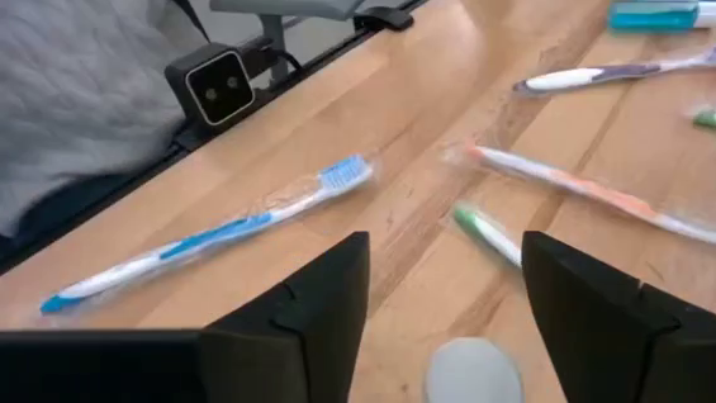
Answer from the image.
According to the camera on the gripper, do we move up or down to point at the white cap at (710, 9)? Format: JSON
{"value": "up"}
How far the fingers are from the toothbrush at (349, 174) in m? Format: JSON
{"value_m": 0.163}
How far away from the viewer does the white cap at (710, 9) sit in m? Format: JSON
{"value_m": 0.386}
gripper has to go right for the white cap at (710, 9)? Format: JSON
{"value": true}
